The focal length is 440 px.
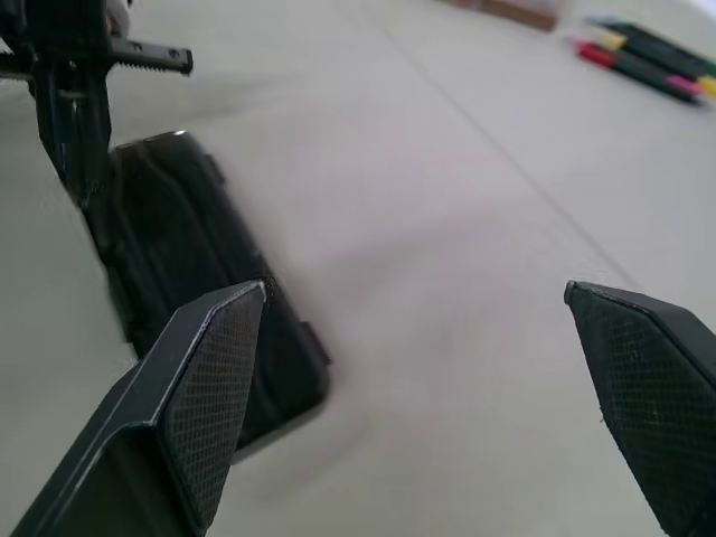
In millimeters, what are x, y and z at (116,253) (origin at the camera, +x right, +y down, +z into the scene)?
(-136, -8, 253)

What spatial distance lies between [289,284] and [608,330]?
201 millimetres

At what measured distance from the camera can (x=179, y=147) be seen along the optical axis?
0.987 feet

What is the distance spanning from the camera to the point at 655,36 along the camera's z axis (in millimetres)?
472

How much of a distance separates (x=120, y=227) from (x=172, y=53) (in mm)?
115

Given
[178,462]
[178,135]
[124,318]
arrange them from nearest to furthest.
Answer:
1. [178,462]
2. [124,318]
3. [178,135]

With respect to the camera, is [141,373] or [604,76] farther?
[604,76]

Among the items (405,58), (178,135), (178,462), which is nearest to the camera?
(178,462)

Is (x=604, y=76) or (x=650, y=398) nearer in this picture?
(x=650, y=398)

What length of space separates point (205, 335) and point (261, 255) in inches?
7.94

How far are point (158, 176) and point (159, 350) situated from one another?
24.8 centimetres

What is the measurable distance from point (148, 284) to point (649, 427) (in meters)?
0.240

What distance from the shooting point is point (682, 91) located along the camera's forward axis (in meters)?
0.445

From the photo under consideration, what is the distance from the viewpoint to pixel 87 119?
0.230 m

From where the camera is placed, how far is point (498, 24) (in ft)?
1.587

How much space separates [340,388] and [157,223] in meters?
0.148

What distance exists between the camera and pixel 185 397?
0.063 metres

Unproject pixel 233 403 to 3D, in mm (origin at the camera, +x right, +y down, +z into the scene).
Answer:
(-22, 25, 80)

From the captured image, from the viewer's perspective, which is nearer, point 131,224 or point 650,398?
point 650,398

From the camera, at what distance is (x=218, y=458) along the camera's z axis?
0.073 meters

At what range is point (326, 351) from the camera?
0.245m

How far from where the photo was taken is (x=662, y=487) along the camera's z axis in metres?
0.069

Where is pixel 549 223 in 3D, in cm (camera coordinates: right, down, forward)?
(14.9, -3.4, 33.3)
